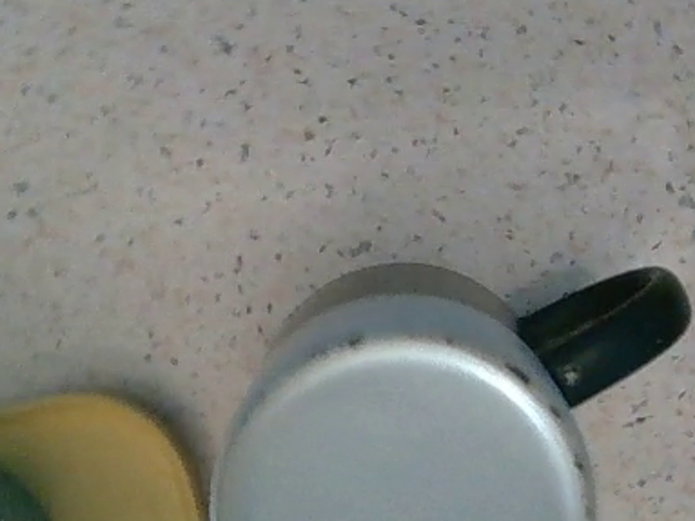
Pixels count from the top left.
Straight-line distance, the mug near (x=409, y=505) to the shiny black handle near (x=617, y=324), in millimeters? 66 mm
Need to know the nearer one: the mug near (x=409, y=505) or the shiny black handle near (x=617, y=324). the mug
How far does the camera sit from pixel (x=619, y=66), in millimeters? 218 mm
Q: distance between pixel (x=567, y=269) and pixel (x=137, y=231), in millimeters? 135 mm
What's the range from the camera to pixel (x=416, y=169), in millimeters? 222 mm
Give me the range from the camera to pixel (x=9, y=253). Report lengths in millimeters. 230 mm
